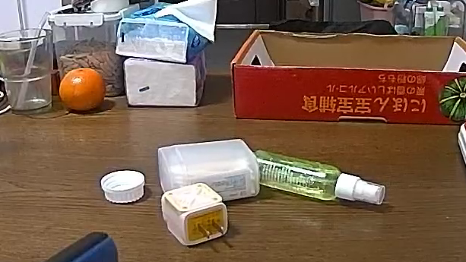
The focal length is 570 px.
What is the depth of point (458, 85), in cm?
68.6
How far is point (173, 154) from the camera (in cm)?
50.6
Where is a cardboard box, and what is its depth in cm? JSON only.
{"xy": [287, 76], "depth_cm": 69.5}
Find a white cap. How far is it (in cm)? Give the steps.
Location: (350, 186)
Endpoints: (336, 184), (384, 196)
Size in pixels = √((384 − 336)² + (196 − 184)²) = 49 px
Physical size ≈ 4.4 cm
Depth = focal length × physical size ÷ size in pixels = 570 × 4.4 ÷ 49 = 51.2 cm
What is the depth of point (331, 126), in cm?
69.9
